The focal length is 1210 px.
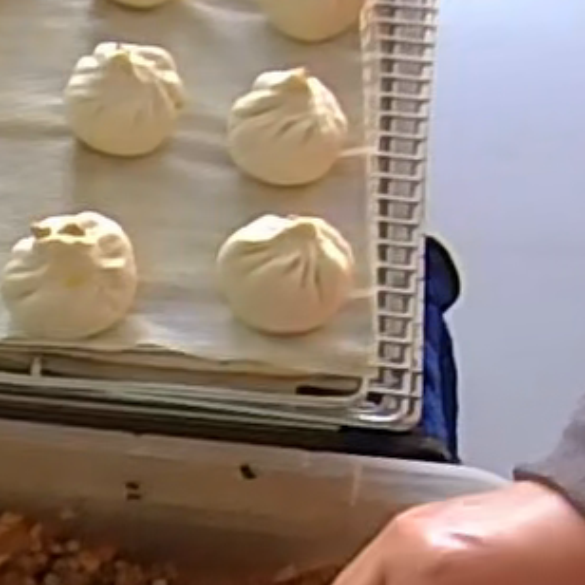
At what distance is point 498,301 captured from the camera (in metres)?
1.746

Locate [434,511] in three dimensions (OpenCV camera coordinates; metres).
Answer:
(0.050, 0.078, 0.436)

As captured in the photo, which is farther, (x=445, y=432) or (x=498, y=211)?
(x=498, y=211)

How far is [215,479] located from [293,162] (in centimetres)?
15.7

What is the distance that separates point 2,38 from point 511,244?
122.3 centimetres

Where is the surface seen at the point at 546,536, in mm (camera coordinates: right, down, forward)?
(84, 81, 411)

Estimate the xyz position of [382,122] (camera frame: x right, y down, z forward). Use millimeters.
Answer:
(47, -90, 649)

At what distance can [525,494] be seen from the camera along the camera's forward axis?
1.417 ft

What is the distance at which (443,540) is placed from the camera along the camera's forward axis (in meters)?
0.411

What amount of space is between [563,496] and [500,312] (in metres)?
1.335

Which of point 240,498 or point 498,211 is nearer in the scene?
point 240,498

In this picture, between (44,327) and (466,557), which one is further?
(44,327)

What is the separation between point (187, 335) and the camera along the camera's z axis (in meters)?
0.556

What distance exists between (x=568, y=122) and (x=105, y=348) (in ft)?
4.808

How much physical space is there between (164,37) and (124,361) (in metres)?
0.204

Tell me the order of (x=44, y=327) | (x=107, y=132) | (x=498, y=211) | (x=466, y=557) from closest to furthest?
1. (x=466, y=557)
2. (x=44, y=327)
3. (x=107, y=132)
4. (x=498, y=211)

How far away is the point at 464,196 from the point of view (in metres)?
1.808

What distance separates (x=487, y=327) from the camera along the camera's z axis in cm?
173.5

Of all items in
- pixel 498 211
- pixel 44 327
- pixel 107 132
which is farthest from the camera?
pixel 498 211

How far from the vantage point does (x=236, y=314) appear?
558 mm

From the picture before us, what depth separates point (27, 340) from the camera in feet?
1.790

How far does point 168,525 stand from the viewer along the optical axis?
0.609 metres

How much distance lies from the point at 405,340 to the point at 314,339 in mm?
51
